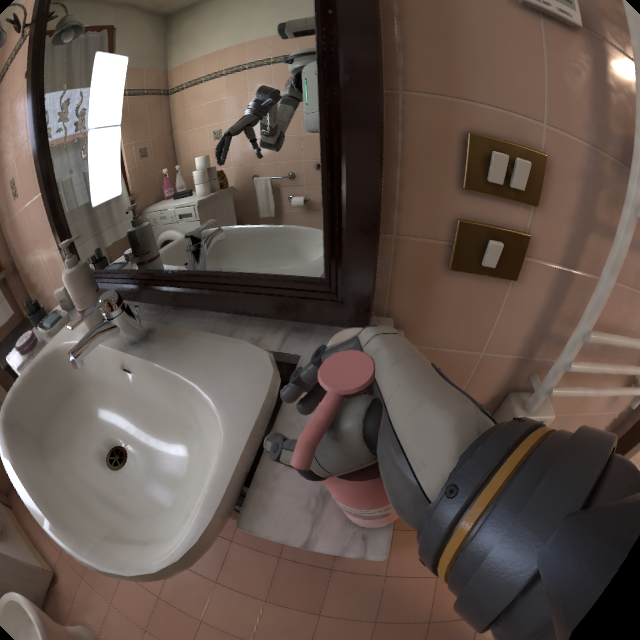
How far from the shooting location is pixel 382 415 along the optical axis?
0.089 meters

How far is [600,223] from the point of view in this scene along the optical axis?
22.7cm

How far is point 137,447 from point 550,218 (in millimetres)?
778

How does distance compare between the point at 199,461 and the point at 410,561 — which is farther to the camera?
the point at 410,561

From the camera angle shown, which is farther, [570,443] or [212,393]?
[212,393]

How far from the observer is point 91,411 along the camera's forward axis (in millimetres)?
412

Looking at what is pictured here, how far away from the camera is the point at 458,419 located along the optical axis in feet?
0.224

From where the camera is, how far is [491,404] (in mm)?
512

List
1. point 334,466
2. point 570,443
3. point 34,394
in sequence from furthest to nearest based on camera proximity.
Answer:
point 34,394 → point 334,466 → point 570,443

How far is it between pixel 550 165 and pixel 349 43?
294 mm

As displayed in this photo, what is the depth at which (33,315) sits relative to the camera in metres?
0.448

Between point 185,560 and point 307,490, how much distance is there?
0.150 meters

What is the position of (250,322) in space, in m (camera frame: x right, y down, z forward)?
(-0.125, 0.004, 0.468)

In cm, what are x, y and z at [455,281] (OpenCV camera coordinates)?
(20.6, -5.8, 36.7)

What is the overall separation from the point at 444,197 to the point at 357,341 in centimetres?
27.7

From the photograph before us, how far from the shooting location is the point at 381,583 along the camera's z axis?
0.605 meters

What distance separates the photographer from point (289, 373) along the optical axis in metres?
0.590

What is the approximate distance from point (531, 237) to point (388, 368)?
0.363 metres

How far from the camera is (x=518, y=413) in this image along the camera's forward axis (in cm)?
42.3

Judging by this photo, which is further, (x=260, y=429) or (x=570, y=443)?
(x=260, y=429)

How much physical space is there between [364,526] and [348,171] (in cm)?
36.8

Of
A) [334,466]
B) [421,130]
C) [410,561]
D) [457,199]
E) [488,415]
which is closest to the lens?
[488,415]

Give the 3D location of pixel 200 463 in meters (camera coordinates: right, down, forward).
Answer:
(-0.179, 0.215, 0.333)
